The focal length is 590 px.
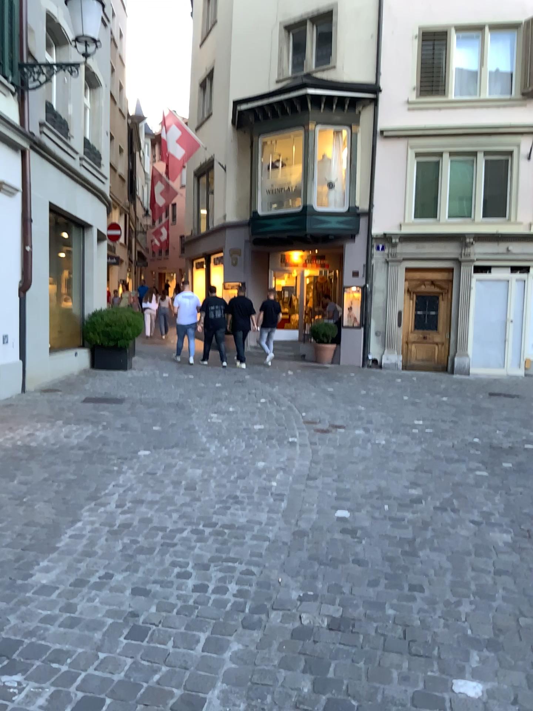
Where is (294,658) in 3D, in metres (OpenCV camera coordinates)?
(0.10, 1.12, 2.15)

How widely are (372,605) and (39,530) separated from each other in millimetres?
1798

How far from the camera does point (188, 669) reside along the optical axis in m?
2.07

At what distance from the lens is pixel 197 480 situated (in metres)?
4.18

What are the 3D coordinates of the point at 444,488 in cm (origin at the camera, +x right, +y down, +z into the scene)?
(123, 97, 408)

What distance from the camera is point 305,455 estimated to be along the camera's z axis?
16.3 feet

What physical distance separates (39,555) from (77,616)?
630 mm

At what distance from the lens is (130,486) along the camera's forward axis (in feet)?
13.0

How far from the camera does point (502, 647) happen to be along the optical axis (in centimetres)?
222

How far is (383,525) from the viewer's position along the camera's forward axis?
3.43m

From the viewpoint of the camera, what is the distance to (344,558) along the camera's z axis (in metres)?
2.97

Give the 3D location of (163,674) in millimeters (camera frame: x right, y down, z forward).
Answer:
(-347, 1118, 2031)

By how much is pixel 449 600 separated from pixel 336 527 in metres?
0.90

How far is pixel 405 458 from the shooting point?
4.89 m

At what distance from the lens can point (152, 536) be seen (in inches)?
125

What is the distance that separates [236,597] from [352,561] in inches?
26.5
